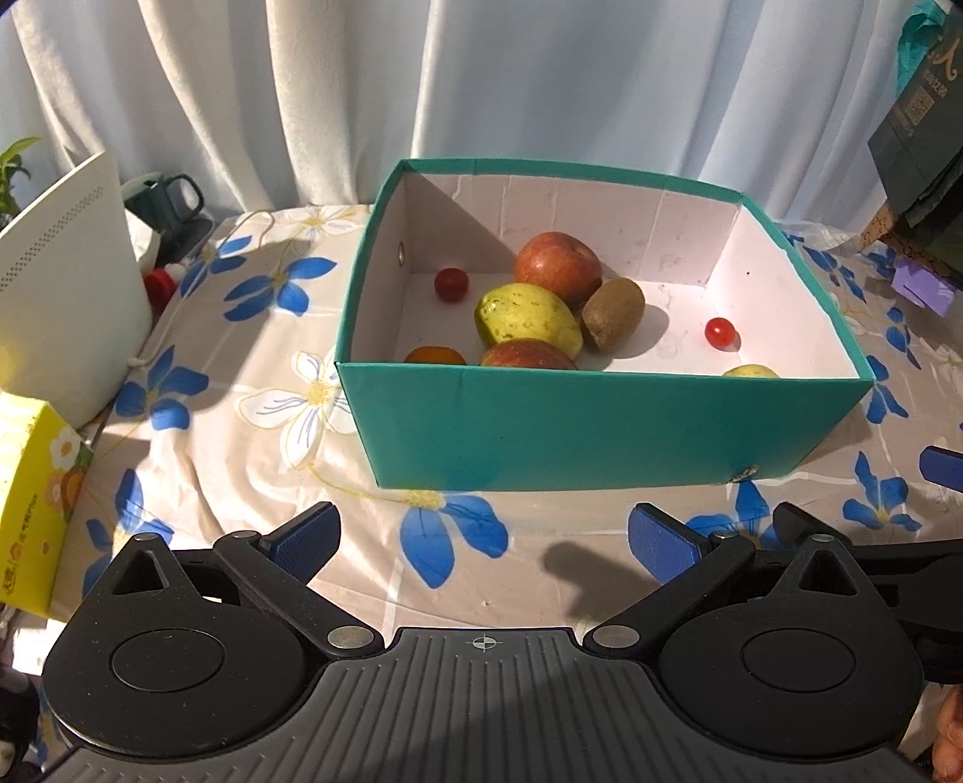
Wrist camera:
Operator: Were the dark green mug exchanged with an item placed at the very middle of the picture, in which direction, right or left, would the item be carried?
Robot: left
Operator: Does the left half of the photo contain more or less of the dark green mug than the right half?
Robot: more
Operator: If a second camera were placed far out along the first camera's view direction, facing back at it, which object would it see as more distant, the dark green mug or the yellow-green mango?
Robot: the yellow-green mango
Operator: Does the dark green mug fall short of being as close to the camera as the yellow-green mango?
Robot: yes
